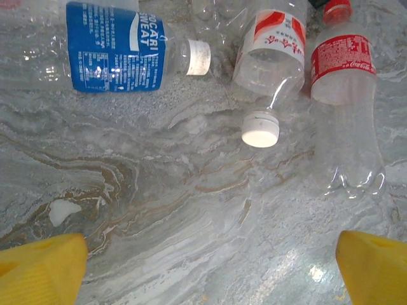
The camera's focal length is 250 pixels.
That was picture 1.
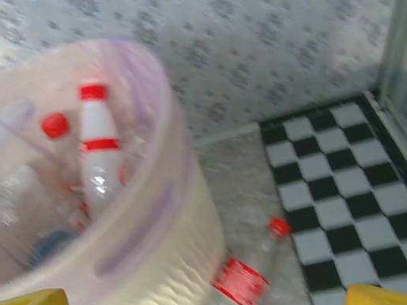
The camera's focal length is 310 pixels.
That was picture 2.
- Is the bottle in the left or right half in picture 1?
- Right.
